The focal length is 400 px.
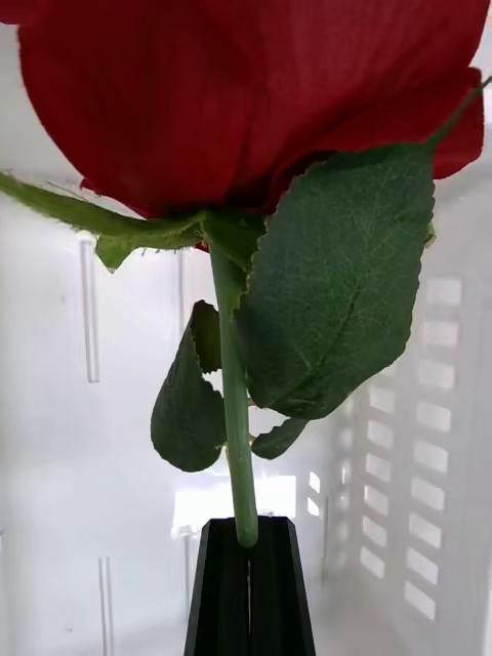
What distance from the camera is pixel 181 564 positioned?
253 mm

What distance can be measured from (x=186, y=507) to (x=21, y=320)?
14.7 cm

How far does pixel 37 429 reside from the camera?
8.36 inches

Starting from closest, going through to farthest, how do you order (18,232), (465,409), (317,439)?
(18,232) → (465,409) → (317,439)

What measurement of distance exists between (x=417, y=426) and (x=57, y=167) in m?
0.257

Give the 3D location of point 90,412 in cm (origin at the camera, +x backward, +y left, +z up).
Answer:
(-22.2, 8.3, -4.6)

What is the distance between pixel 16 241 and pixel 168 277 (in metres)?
0.078

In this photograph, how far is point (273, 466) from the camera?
27.1cm

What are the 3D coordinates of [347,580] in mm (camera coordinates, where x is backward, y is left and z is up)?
(-313, -84, -197)

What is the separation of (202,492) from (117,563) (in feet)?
0.209

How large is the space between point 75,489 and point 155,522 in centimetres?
5.3

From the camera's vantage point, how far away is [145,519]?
240 mm

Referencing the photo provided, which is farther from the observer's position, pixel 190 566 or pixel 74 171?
pixel 190 566

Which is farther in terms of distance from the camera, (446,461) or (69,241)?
(446,461)

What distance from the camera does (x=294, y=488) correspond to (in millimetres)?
282

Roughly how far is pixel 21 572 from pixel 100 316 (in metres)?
0.147

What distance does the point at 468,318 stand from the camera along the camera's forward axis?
8.77 inches

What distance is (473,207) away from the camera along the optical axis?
0.214 metres

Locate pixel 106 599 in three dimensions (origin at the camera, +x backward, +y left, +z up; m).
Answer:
(-0.239, 0.081, -0.162)

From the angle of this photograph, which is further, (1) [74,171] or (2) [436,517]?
(2) [436,517]

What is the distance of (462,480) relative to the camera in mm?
232

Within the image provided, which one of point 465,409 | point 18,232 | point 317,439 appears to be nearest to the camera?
point 18,232

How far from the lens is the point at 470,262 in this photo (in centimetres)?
22.0
